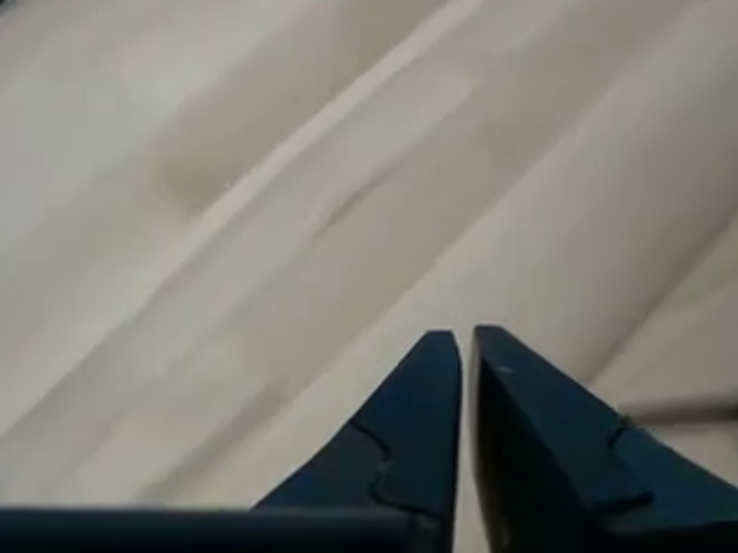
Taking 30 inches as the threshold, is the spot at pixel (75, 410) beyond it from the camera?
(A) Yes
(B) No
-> (B) No
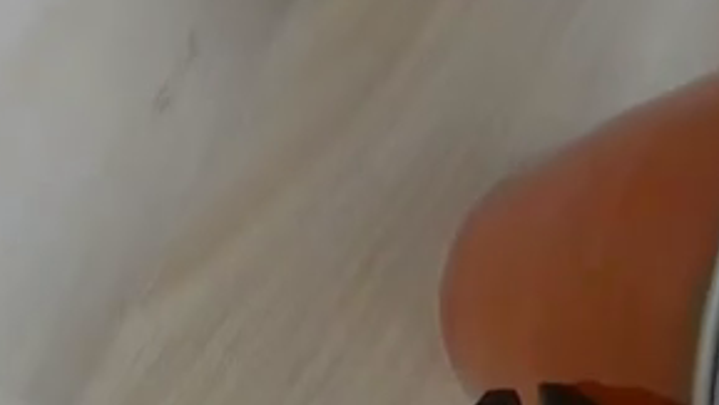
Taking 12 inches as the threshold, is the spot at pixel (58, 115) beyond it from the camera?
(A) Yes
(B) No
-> (B) No
